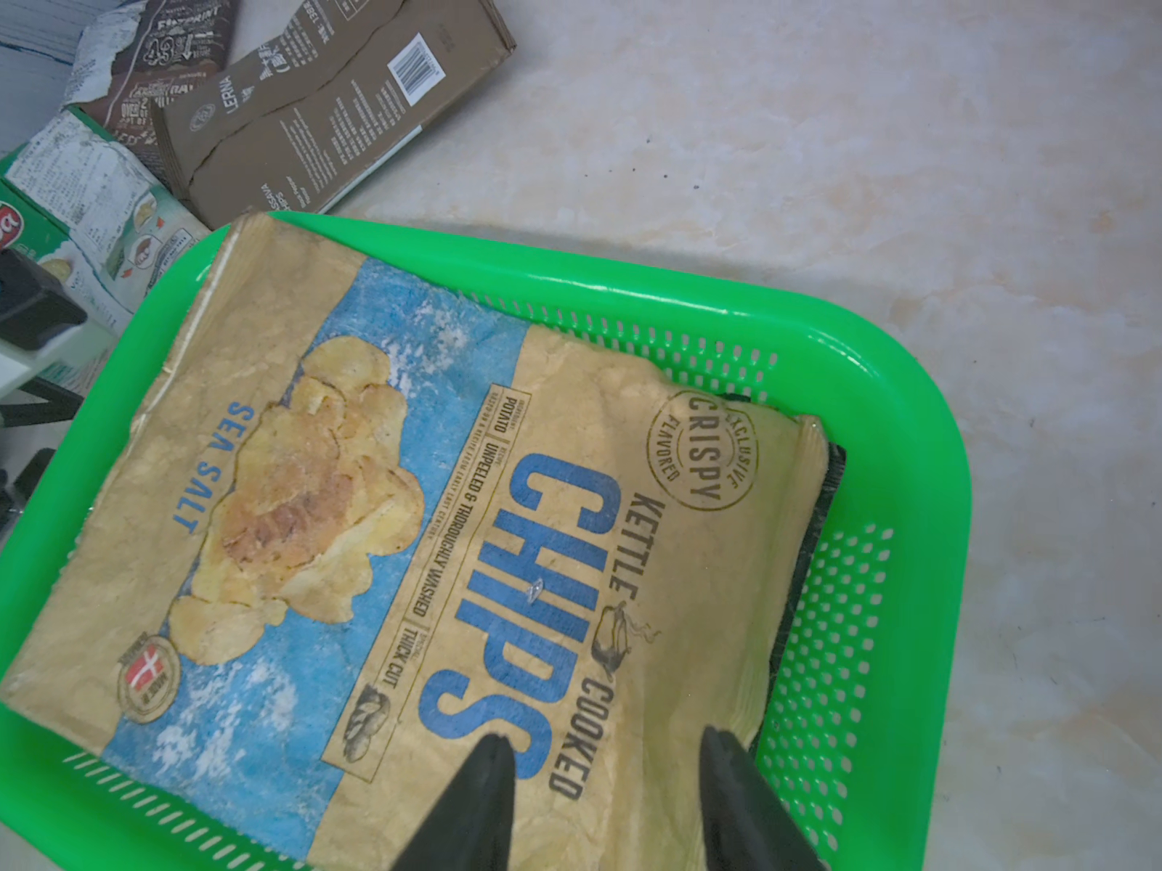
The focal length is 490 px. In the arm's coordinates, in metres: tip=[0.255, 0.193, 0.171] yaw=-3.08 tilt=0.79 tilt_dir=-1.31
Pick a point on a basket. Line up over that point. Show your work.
Basket: pixel (894, 422)
Spot straight below the gripper: (654, 693)
Offset right in the image ≈ 0.086 m
Offset up in the image ≈ 0.085 m
Image right, in the arm's axes = (cos(yaw), sin(yaw)) = (cos(-3.08), sin(-3.08)) = (-0.998, -0.062)
Image up, in the arm's axes = (-sin(yaw), cos(yaw)) = (0.062, -0.998)
Move = offset right * image right + offset up * image up = 0.086 * (-0.998, -0.062) + 0.085 * (0.062, -0.998) = (-0.081, -0.090) m
New position = tip + move = (0.255, 0.193) + (-0.081, -0.090) = (0.174, 0.103) m
Distance to move = sqrt((-0.081)^2 + (-0.090)^2) = 0.121 m
Already lined up (within 0.02 m)? 0.121 >= 0.02, so no
